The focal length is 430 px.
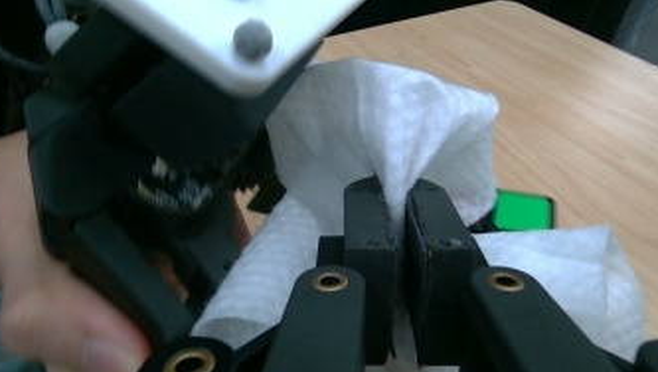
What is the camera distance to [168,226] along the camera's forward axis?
0.288 feet

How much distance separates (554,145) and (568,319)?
319mm

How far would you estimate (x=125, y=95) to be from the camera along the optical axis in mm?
71

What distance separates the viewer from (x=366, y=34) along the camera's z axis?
0.493m

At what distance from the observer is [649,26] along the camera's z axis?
139.4cm

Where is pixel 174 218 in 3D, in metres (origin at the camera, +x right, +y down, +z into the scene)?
(-0.030, 0.006, 0.086)

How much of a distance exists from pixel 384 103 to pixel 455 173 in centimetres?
3.3

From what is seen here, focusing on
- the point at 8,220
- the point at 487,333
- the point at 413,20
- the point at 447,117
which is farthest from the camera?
the point at 413,20

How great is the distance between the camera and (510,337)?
67 mm

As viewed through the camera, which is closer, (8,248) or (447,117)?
(8,248)

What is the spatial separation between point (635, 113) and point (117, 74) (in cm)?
44.9

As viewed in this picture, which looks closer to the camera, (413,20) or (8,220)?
(8,220)

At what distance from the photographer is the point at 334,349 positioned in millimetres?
67

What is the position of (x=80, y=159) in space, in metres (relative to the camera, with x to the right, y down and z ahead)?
(-0.046, -0.005, 0.082)

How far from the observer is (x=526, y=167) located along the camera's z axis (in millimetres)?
326

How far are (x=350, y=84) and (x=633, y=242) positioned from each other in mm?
253

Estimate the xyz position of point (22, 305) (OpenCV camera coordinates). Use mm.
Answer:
(-57, 23, 84)

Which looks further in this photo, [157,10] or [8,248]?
[8,248]

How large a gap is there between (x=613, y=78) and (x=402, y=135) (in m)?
0.429

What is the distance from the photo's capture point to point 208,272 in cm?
8.8

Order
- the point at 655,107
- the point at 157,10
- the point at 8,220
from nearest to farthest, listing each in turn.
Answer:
the point at 157,10 < the point at 8,220 < the point at 655,107

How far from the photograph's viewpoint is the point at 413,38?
48.9 cm

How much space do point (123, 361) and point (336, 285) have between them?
41 millimetres
